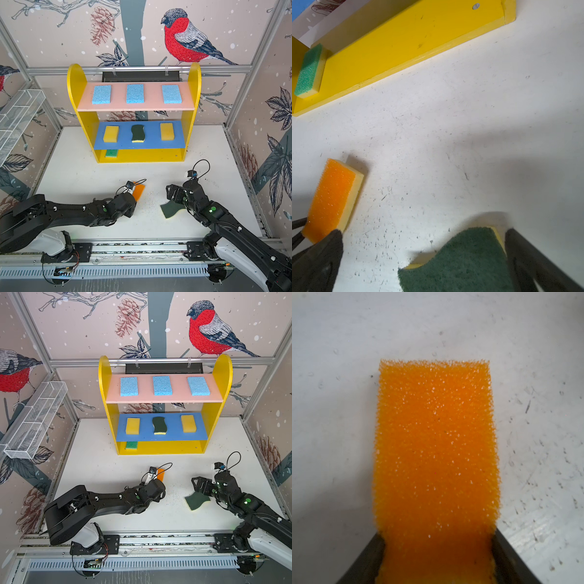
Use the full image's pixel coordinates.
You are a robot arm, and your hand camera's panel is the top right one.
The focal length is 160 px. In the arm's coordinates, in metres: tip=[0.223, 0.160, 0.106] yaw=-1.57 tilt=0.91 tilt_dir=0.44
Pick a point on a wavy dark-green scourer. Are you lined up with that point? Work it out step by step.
Wavy dark-green scourer: pixel (464, 263)
Spot straight below the gripper: (466, 221)
Offset right in the image ≈ 0.001 m
Offset up in the image ≈ -0.030 m
Image right, in the arm's axes = (cos(yaw), sin(yaw)) = (cos(-1.57), sin(-1.57)) = (0.001, -1.000)
Image up, in the arm's axes = (-sin(yaw), cos(yaw)) = (1.000, 0.001)
Move = offset right · image right + offset up · image up = 0.001 · (0.001, -1.000) + (-0.030) · (1.000, 0.001) = (-0.030, -0.001) m
Target = tip + move = (0.223, 0.160) + (-0.030, -0.001) = (0.193, 0.159) m
Length of the move = √((-0.030)² + (-0.001)²) = 0.030 m
Lined up (within 0.02 m)? 0.030 ≥ 0.02, so no
